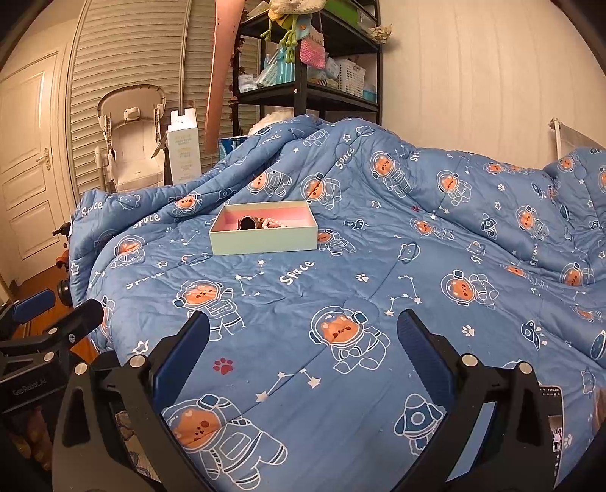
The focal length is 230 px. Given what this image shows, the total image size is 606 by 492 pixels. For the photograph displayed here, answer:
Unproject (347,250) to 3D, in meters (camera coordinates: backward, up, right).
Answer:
(-0.427, -0.011, 0.084)

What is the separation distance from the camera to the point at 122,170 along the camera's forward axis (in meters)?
1.077

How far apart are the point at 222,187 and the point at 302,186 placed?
207mm

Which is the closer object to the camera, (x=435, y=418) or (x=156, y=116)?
(x=435, y=418)

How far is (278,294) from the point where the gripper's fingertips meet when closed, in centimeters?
19.8

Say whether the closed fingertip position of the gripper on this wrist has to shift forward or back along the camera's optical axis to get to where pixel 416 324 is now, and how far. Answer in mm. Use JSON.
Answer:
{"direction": "back", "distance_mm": 38}

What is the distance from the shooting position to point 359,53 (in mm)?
1147

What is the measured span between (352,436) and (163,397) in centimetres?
16.7

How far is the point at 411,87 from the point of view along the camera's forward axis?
3.587ft

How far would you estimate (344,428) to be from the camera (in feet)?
0.497

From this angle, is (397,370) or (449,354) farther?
(397,370)

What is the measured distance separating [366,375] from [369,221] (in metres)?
0.399

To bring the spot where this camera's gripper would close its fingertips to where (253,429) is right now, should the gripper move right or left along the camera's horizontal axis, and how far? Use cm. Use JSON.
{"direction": "left", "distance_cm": 4.2}

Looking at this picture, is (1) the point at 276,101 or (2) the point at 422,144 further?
(2) the point at 422,144

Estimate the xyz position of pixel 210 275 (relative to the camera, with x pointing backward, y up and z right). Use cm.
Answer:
(-35.3, -5.1, -14.7)

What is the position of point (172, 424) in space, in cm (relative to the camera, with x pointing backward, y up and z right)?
(-13.9, -16.5, -11.9)

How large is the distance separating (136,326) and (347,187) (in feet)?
1.780

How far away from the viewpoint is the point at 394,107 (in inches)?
48.49

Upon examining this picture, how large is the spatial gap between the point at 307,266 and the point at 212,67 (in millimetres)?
941

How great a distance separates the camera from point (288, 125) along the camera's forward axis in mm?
681

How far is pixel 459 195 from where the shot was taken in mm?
484

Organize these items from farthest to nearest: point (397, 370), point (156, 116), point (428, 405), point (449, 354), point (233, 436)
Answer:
point (156, 116)
point (397, 370)
point (428, 405)
point (233, 436)
point (449, 354)

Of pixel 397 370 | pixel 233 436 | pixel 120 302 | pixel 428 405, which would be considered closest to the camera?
pixel 233 436

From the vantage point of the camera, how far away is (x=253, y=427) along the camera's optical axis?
14.9 cm

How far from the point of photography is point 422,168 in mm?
547

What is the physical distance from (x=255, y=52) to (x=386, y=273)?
7.240ft

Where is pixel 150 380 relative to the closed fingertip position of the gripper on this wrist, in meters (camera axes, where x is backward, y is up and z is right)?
(0.074, -0.009, -0.052)
